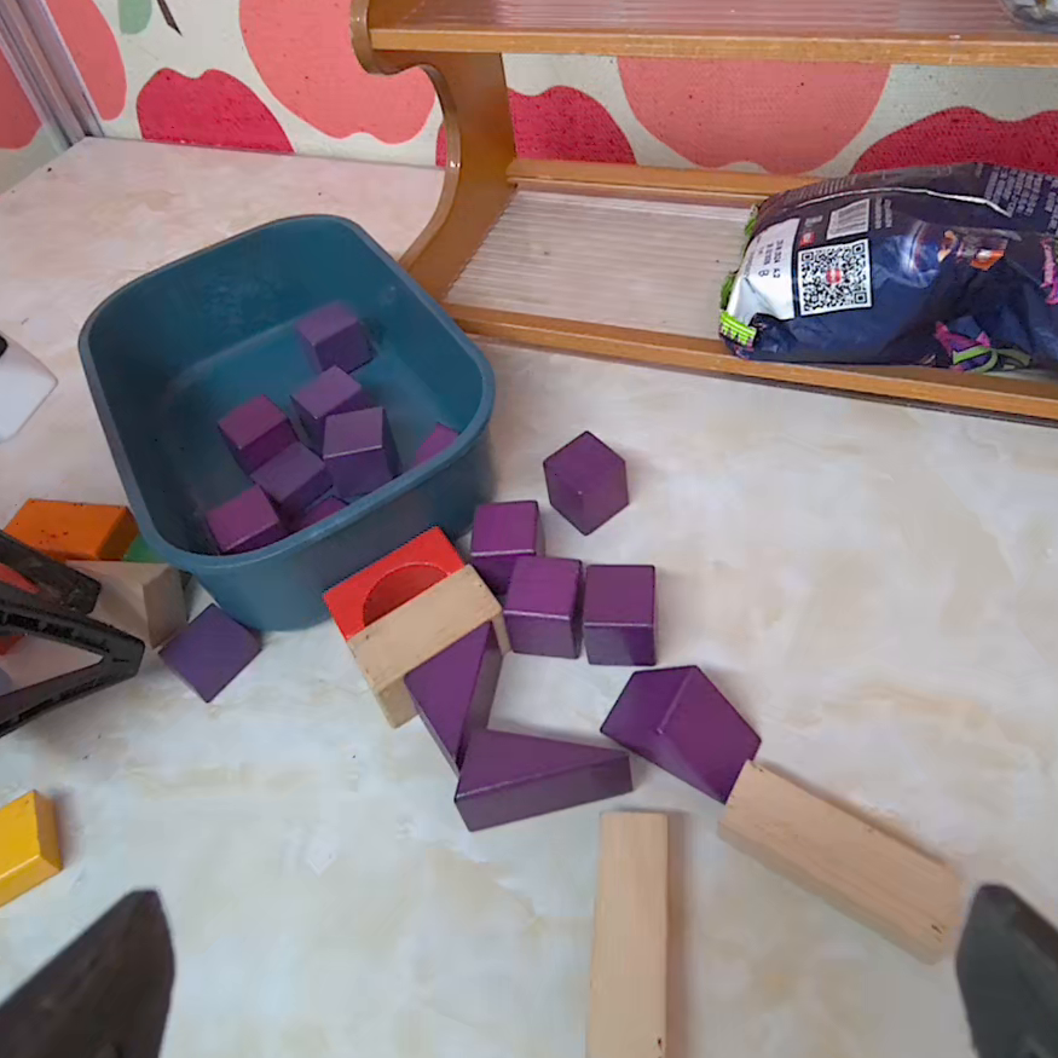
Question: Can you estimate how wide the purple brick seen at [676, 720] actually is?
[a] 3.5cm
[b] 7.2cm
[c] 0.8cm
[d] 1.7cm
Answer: [a]

